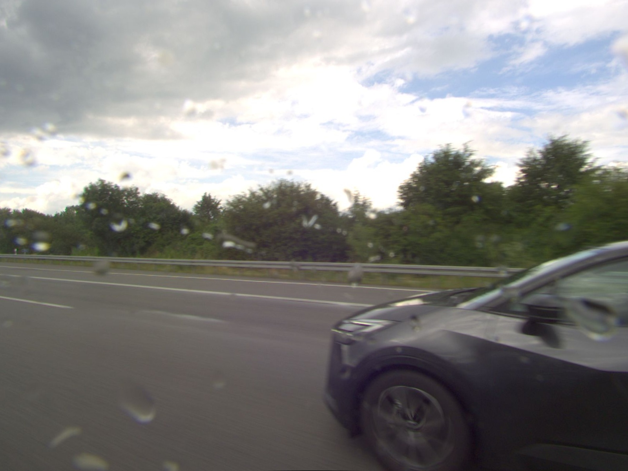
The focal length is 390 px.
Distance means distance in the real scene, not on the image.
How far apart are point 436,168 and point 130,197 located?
35410mm

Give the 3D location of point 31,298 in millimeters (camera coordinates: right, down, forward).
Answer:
(-8009, 1710, 10847)

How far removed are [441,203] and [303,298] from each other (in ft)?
68.9

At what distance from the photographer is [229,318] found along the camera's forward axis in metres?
7.95

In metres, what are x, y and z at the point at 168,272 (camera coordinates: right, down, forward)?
(-8.01, 1.96, 21.06)

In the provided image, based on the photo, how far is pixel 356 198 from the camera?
31.4 metres

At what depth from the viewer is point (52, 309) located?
8939mm

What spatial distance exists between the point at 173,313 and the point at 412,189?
2596 centimetres

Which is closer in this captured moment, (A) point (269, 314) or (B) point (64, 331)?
(B) point (64, 331)

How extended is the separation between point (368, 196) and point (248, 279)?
17.2 meters

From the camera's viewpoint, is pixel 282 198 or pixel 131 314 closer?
pixel 131 314

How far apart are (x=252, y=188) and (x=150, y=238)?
16.1 meters

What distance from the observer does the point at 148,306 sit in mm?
9424

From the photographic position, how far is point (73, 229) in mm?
61878

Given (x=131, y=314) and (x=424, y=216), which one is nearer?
(x=131, y=314)

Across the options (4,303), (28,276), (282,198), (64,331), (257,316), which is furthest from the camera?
(282,198)

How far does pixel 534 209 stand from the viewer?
97.2ft

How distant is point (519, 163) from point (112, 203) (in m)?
44.2

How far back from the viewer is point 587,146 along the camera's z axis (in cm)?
2995

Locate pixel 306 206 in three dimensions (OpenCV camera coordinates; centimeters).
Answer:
(-66, -237, 3250)

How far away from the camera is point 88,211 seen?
143ft

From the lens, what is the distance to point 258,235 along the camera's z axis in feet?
107

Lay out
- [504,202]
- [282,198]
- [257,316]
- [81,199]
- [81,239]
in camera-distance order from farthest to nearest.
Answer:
[81,239], [81,199], [282,198], [504,202], [257,316]
